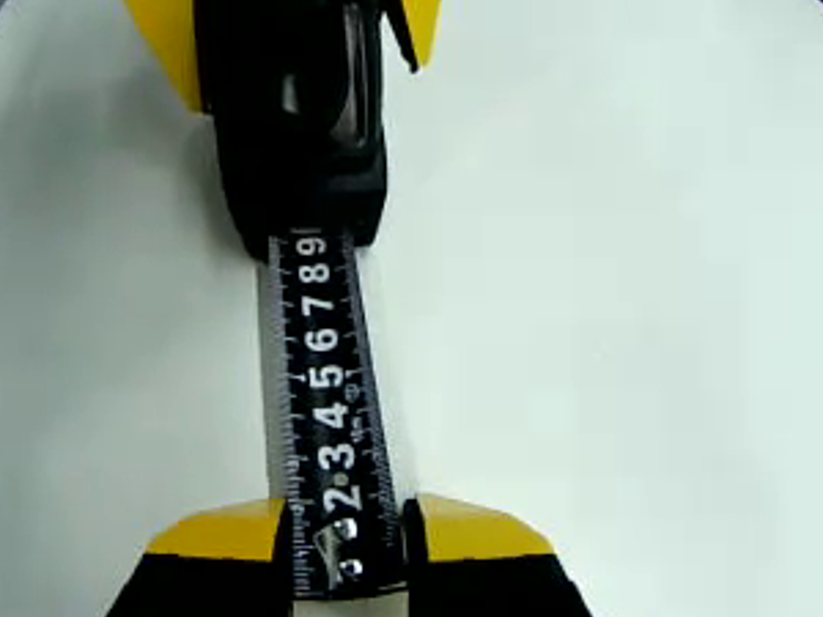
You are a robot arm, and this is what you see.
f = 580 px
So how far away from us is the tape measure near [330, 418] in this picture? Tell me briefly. The depth at the tape measure near [330, 418] is 12.8 cm.
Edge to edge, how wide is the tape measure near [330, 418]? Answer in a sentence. Side to side, the width of the tape measure near [330, 418] is about 2.3 cm.
